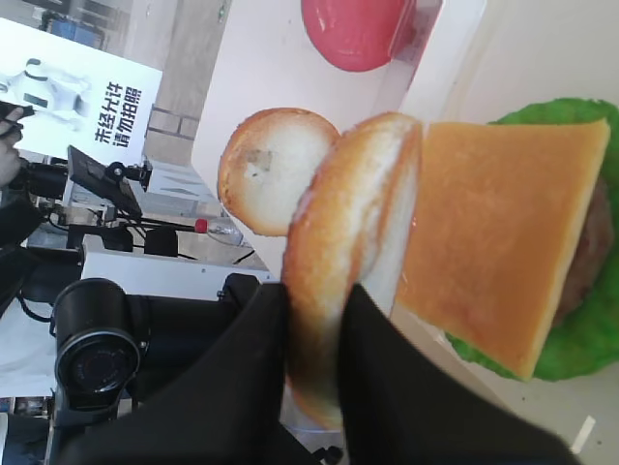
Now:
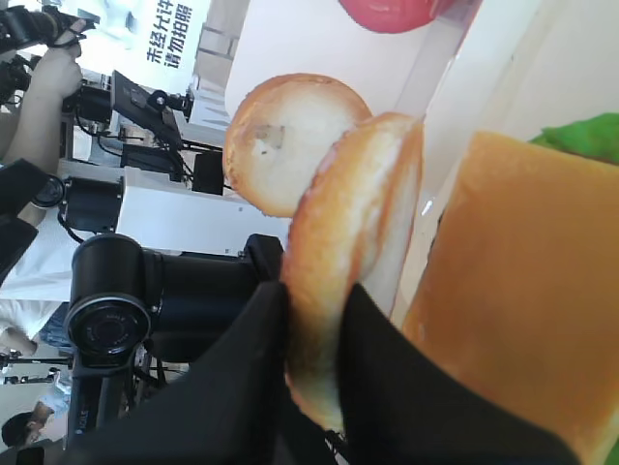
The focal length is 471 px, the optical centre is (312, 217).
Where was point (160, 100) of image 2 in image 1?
[117, 171]
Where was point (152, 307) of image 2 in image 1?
[140, 343]
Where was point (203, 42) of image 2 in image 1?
[153, 121]
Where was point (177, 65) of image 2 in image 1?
[126, 144]
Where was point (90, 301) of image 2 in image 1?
[81, 337]
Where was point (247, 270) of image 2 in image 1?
[228, 307]
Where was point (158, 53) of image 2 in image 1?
[106, 134]
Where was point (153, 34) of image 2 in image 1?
[101, 115]
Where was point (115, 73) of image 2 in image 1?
[71, 147]
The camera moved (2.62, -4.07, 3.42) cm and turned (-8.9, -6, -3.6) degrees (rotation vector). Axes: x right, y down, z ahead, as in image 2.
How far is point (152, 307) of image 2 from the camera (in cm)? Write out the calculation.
In image 1: (140, 343)
Lens distortion: small
With the camera's turn undone = (140, 343) rotated by (8.9, 6, 3.6) degrees = (193, 256)
Parallax in y = 256 - 307 = -51 px
Pixels from centre = 256 - 217 = 39 px
Depth = (focal length * move down - pixels from centre * move ahead) / parallax = (471 * (-4.07) - 39 * 3.42) / (-51) = (-1916.97 - 133.38) / (-51) = -2050.35 / (-51) = 40.2 cm
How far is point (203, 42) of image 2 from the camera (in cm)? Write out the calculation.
In image 1: (153, 121)
Lens distortion: small
With the camera's turn undone = (153, 121) rotated by (8.9, 6, 3.6) degrees = (209, 37)
Parallax in x = 209 - 203 = 6 px, too small to triangulate
Depth: about 289.2 cm
